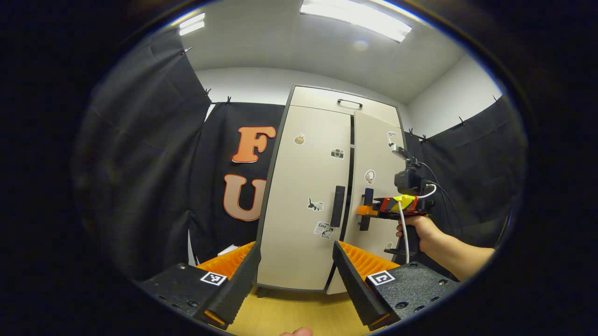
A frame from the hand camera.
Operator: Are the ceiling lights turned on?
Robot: Yes, the ceiling lights are on.
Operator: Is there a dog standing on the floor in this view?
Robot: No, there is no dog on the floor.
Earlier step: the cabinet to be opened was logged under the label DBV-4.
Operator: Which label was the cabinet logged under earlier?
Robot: DBV-4
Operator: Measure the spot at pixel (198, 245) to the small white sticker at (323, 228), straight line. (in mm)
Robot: 870 millimetres
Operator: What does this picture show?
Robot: A fisheye view from a gripper facing a tall pale cabinet with stickers, while a hand on the right holds another gripper device near its door, with black curtains around the room.
